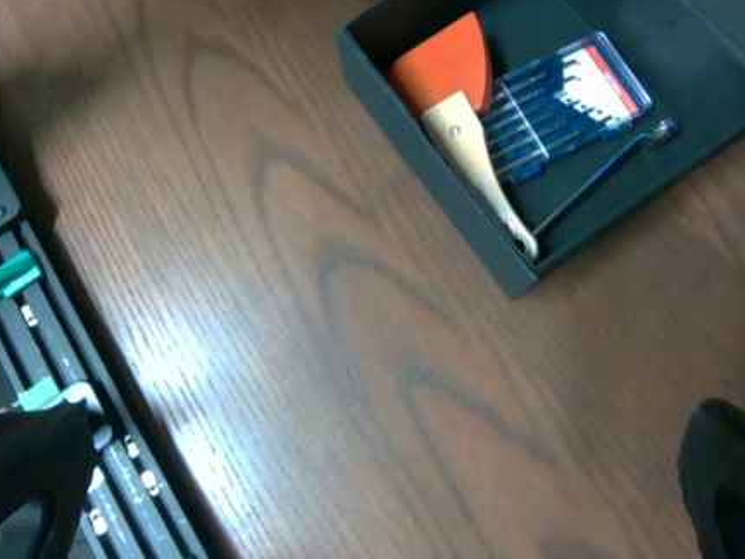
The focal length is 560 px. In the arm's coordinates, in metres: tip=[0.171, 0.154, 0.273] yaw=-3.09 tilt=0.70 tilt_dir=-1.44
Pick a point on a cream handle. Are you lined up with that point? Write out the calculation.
Cream handle: pixel (450, 119)
Going straight down, the gripper lands at: (384, 415)
Offset right in the picture ≈ 0.047 m
Offset up in the picture ≈ 0.191 m
Picture right, in the arm's axes = (cos(yaw), sin(yaw)) = (cos(-3.09), sin(-3.09)) = (-0.999, -0.052)
Picture up, in the arm's axes = (-sin(yaw), cos(yaw)) = (0.052, -0.999)
Move = offset right · picture right + offset up · picture up = 0.047 · (-0.999, -0.052) + 0.191 · (0.052, -0.999) = (-0.037, -0.193) m
Target = tip + move = (0.171, 0.154) + (-0.037, -0.193) = (0.134, -0.039) m
Length of the move = √((-0.037)² + (-0.193)²) = 0.197 m
Lined up (within 0.02 m)? 0.197 ≥ 0.02, so no
